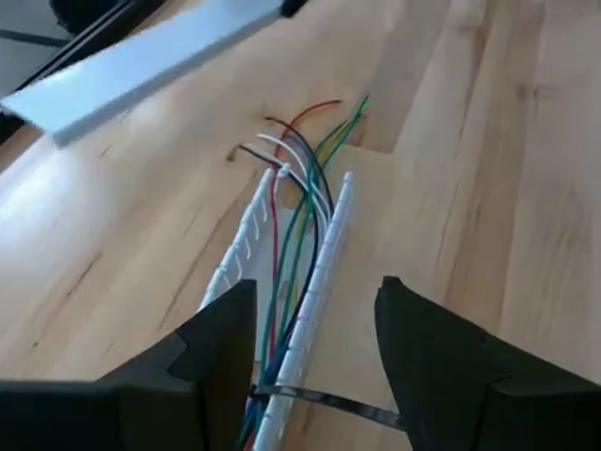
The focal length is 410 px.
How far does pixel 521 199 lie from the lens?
287mm

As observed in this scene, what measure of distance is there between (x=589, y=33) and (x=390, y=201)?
30.4 centimetres

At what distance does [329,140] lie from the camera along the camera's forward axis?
327 millimetres

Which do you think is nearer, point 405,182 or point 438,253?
point 438,253

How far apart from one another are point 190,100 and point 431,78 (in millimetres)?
220

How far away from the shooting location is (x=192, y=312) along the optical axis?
0.776 feet

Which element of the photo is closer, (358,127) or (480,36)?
(358,127)

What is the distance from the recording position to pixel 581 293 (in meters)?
0.242

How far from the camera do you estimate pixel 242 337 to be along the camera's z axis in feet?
0.264

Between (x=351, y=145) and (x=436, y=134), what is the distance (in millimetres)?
69

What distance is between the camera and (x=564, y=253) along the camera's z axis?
0.259m

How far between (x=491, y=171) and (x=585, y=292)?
0.103m

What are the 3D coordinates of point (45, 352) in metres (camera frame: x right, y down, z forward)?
(-0.146, 0.073, 0.222)

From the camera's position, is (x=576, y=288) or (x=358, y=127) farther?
(x=358, y=127)

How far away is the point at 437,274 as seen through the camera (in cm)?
25.0

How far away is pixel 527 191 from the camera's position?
0.292 m

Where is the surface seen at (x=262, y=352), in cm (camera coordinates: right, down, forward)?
(-2.1, 6.9, 21.9)
